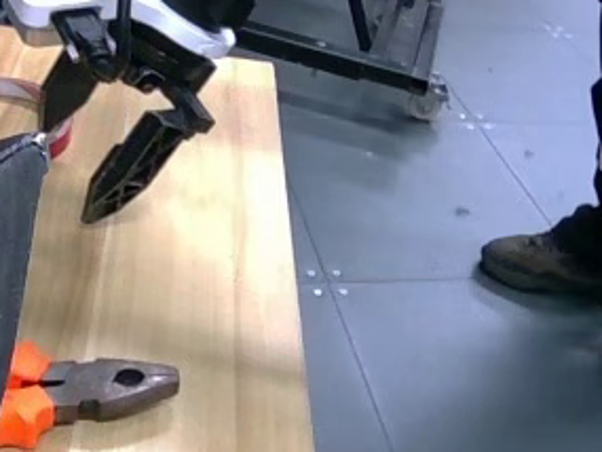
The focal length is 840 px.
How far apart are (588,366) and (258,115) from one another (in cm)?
92.9

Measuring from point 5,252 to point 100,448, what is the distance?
0.866 ft

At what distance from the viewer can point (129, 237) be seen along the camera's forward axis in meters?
0.430

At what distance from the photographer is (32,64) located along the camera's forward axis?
54.6 centimetres

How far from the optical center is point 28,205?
0.325 feet

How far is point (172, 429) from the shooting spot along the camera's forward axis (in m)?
0.349

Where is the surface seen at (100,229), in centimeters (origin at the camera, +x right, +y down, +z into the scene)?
(-10.4, 0.1, 43.0)

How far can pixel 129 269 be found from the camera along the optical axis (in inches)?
16.27

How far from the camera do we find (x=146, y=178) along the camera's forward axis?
1.385 ft

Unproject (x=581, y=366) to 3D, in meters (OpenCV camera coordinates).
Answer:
(0.419, 0.207, 1.301)

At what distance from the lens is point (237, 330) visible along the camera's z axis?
15.59 inches

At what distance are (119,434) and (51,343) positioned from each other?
0.182ft

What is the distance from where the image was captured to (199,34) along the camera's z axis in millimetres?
390

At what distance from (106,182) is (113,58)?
8.0 centimetres

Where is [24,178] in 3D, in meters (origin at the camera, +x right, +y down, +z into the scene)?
(-0.032, -0.006, 0.096)

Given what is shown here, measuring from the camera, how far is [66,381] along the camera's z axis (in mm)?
342
